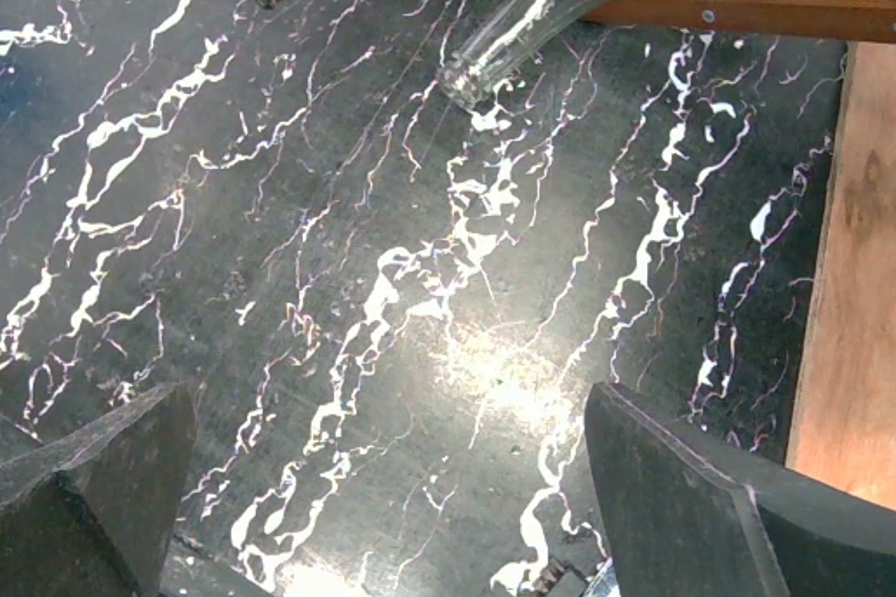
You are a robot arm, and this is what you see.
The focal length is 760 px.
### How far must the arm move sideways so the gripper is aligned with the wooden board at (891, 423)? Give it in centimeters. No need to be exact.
28 right

